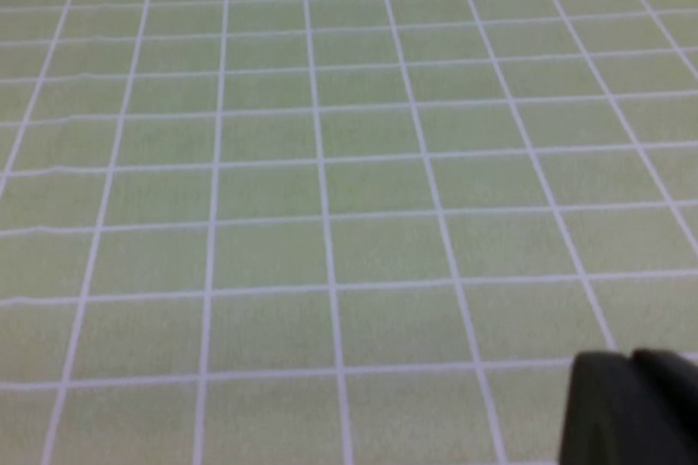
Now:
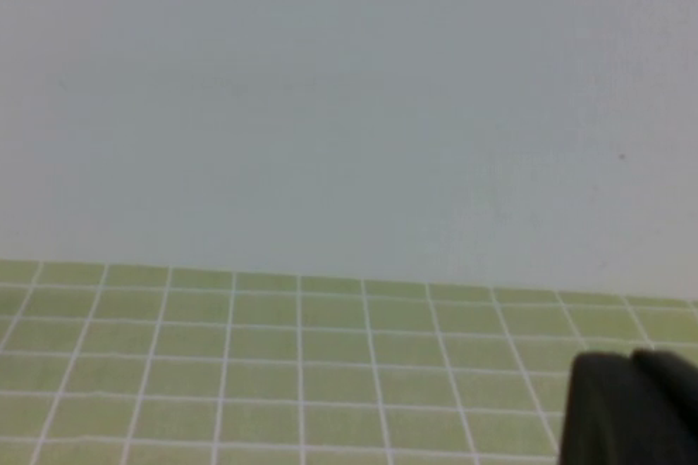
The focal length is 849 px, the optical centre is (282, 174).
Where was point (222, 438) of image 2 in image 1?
[225, 108]
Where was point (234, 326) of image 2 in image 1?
[232, 1]
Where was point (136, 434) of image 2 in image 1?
[129, 111]
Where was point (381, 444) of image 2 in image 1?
[404, 99]
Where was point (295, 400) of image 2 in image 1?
[305, 67]
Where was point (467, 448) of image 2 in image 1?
[502, 95]
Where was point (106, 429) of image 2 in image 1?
[96, 108]
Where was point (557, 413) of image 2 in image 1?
[604, 54]
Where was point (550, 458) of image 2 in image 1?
[597, 96]
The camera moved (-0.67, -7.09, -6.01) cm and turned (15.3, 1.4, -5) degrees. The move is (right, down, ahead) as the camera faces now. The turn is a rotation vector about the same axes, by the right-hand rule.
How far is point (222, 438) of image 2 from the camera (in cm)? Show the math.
In image 1: (225, 108)
Lens distortion: small
Corrected for the turn = (225, 108) rotated by (-15.3, -1.4, 5) degrees = (199, 331)
Shift in y = 331 - 438 = -107 px
Pixels from centre = 331 - 174 = 157 px
Depth = (focal length · move down - pixels from centre · move ahead) / shift = (849 · (-7.09) - 157 · (-6.01)) / (-107) = (-6019.41 - (-943.57)) / (-107) = -5075.84 / (-107) = 47.4 cm
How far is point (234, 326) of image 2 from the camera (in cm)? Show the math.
In image 1: (232, 1)
Lens distortion: small
Corrected for the turn = (232, 1) rotated by (-15.3, -1.4, 5) degrees = (217, 225)
Shift in y = 225 - 326 = -101 px
Pixels from centre = 225 - 174 = 51 px
Depth = (focal length · move down - pixels from centre · move ahead) / shift = (849 · (-7.09) - 51 · (-6.01)) / (-101) = (-6019.41 - (-306.51)) / (-101) = -5712.9 / (-101) = 56.6 cm
